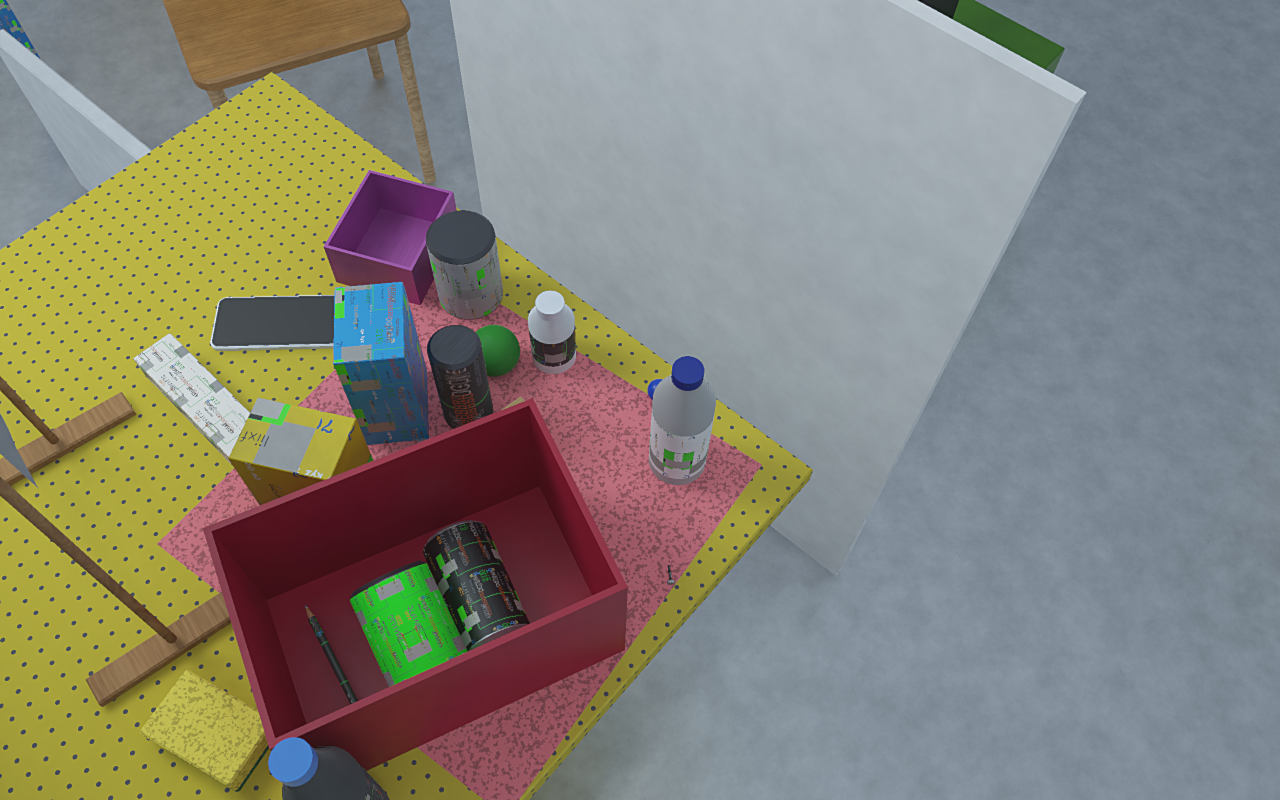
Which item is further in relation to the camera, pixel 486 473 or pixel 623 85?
pixel 623 85

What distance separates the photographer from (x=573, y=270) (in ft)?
6.329

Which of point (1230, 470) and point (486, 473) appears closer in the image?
point (486, 473)

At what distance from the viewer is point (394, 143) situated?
257.5 centimetres

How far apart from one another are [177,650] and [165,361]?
1.029 feet

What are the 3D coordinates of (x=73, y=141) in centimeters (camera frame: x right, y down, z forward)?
(-118.6, -54.1, 222.0)

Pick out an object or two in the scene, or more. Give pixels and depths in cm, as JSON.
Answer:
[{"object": "can", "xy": [465, 264], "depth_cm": 112.0}, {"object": "sponge", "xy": [209, 730], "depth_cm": 94.2}]

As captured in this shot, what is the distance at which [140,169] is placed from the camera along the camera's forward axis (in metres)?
1.312

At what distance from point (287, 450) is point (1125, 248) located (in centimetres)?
214.2

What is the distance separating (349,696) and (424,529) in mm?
177

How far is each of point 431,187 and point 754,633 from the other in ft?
3.644

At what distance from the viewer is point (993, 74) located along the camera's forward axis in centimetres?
103.5

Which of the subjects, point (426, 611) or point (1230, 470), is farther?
point (1230, 470)

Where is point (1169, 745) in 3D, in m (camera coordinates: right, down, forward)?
(0.944, 0.616, 1.891)

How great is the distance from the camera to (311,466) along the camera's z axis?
3.045ft

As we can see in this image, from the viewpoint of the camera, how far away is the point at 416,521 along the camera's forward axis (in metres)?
1.042

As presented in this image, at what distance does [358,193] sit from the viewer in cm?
121.7

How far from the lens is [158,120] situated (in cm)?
259.3
